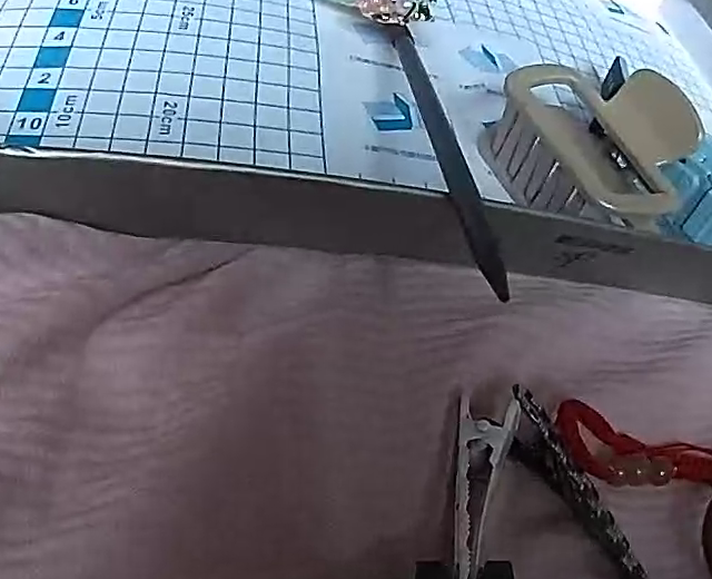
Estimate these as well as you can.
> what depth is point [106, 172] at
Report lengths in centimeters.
13.0
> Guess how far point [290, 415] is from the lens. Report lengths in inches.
5.2
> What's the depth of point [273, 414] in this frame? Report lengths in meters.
0.131
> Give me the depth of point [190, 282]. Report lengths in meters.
0.146
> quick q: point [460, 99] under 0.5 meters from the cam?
yes
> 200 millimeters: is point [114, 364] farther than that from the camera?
no
